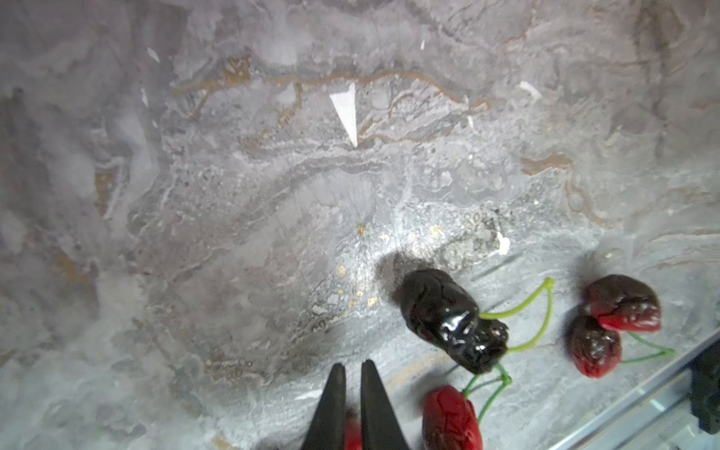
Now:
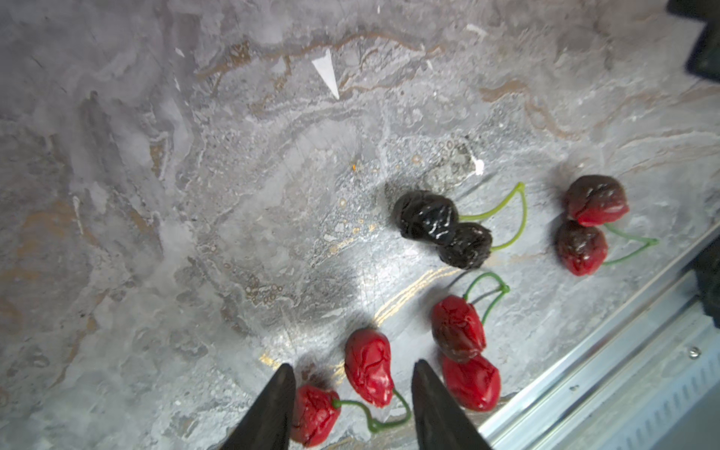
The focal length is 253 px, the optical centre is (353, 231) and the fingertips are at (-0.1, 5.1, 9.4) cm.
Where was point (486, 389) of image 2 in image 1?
out of view
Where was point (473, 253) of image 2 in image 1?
[487, 359]
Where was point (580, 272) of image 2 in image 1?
[590, 375]
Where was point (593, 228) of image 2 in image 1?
[613, 333]
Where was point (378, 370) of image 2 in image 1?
out of view
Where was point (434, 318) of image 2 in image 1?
[427, 412]
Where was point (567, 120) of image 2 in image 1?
[605, 206]
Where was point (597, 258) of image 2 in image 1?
[612, 365]
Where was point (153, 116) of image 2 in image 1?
[105, 135]
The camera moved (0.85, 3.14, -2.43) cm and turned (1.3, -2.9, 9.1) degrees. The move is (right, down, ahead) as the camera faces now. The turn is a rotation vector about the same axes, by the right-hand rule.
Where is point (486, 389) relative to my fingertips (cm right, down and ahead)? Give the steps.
Same point in image 1: out of view, so can't triangulate
Depth by eye ~ 13.0 cm
Right of the camera ~ 6.9 cm
Down from the camera ~ 7.6 cm
From the fingertips = (right, down, depth) - fingertips = (6.9, 7.6, 13.0) - (-0.1, 5.1, 9.4) = (7.0, 2.5, 3.6) cm
If I closed now, would that point be between the fingertips? no
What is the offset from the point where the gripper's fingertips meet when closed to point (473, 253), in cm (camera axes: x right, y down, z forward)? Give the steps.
Same point in image 1: (487, 359)
Lens distortion: small
With the camera's turn undone = (487, 359) rotated by (-1.3, 2.9, -9.1) degrees = (526, 345)
Parallax in y = 345 - 253 = 92 px
Pixels from centre = 345 - 231 = 114 px
Depth = (focal length * move down - pixels from centre * move ahead) / parallax = (253 * 3.14 - 114 * (-2.43)) / 92 = (794.42 - (-277.02)) / 92 = 1071.44 / 92 = 11.6 cm
Right of the camera = (x - centre x) * depth / focal length = (473 - 353) * 11.6 / 253 = 5.5 cm
Down from the camera = (y - centre y) * depth / focal length = (253 - 231) * 11.6 / 253 = 1.0 cm
From the fingertips = (right, down, depth) - fingertips = (5.5, 1.0, 11.6) - (-0.1, 5.1, 9.4) = (5.6, -4.1, 2.2) cm
If I closed now, would that point be between the fingertips? no
